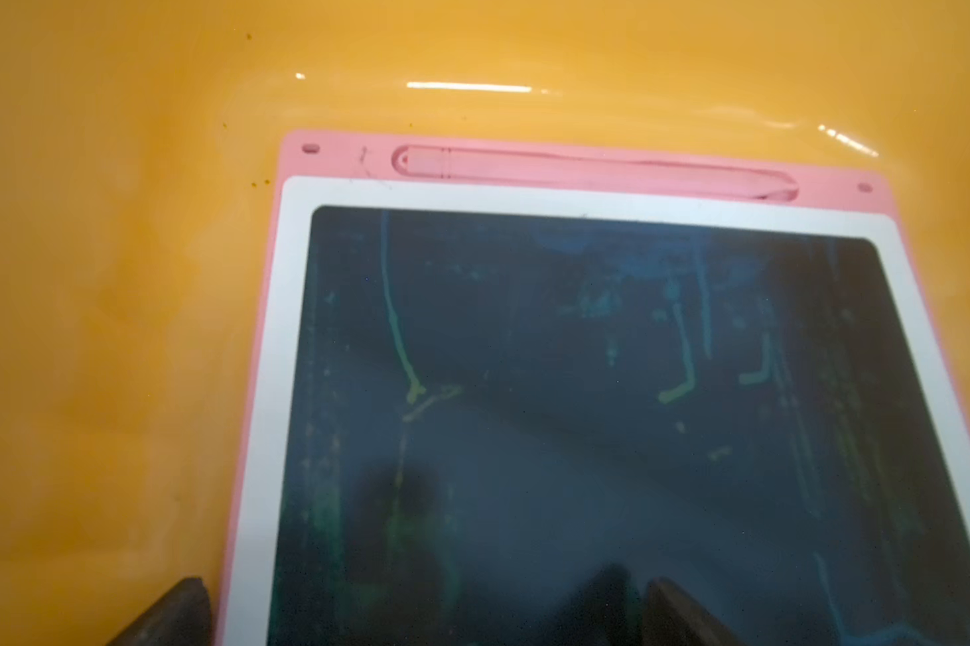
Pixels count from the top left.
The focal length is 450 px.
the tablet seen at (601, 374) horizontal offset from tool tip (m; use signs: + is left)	-0.041
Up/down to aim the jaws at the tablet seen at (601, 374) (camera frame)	up
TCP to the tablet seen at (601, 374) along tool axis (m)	0.031
